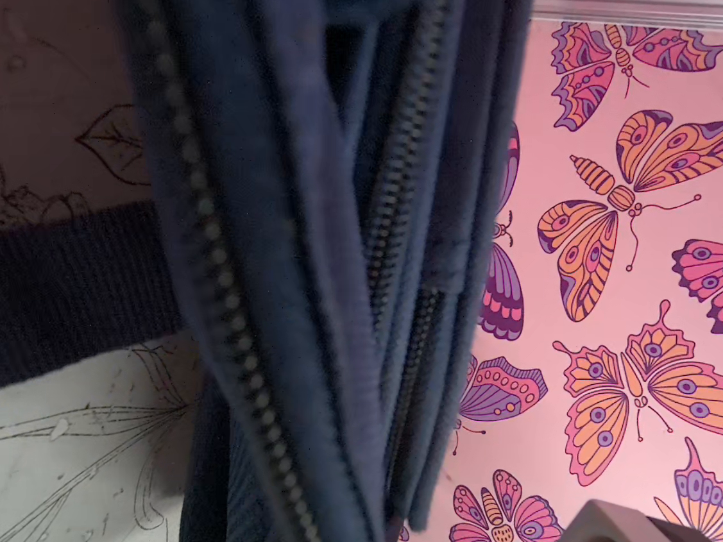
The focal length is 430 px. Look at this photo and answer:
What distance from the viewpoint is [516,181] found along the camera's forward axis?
714 millimetres

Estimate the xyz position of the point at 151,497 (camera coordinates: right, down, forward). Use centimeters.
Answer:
(-8.5, 8.6, 16.7)

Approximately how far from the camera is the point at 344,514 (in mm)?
66

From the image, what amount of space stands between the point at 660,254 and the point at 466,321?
2.243 feet

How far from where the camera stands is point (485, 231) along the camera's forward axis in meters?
0.095

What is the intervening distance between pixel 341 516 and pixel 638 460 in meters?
0.732

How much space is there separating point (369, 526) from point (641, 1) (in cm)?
81.7

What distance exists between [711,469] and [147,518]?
0.737 meters

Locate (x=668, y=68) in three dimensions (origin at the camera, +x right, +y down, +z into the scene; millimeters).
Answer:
(441, -273, 663)

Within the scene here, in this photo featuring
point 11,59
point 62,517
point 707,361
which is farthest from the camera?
point 707,361

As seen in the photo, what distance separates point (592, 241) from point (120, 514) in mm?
693

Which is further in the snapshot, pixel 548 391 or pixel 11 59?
pixel 548 391

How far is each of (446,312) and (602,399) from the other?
67.6 cm

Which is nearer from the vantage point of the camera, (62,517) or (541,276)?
(62,517)

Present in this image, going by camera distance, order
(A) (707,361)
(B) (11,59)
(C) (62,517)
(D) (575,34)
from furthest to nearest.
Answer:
(D) (575,34), (A) (707,361), (C) (62,517), (B) (11,59)

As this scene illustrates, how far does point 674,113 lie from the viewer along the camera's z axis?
0.657 m

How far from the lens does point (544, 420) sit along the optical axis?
2.222 feet

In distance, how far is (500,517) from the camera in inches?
26.98

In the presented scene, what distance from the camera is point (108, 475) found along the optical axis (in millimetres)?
142

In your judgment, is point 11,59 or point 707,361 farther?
point 707,361

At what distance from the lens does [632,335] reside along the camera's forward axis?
652 millimetres

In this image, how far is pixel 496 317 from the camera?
709 mm

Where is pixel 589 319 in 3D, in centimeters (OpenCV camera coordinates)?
(34.1, 6.9, 66.9)
